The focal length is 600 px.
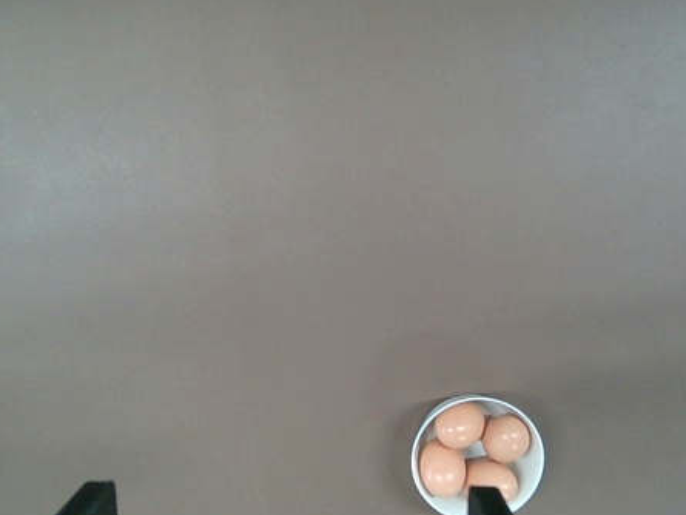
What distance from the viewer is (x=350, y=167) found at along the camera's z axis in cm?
55.6

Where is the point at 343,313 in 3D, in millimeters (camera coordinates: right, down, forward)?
(0, 54, 567)

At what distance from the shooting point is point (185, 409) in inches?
22.75

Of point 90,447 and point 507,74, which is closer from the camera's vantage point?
point 507,74

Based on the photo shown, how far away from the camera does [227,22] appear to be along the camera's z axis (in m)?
0.55

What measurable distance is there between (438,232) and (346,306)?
0.11 metres

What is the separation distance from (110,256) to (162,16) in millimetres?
228

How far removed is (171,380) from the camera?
0.58 metres

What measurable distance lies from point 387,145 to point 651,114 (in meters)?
0.24

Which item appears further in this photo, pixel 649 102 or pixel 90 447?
pixel 90 447

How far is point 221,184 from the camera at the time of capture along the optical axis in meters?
0.56

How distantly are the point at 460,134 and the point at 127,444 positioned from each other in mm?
440

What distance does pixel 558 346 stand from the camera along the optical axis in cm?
56.4

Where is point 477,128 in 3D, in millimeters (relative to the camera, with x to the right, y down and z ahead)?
(122, -117, 550)

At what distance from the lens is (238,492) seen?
0.58m

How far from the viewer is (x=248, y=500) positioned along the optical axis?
0.58m

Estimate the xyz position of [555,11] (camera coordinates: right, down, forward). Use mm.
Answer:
(190, -219, 541)

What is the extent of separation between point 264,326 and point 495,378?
0.744 ft

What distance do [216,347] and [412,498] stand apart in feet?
0.80

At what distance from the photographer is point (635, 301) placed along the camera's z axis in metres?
0.56
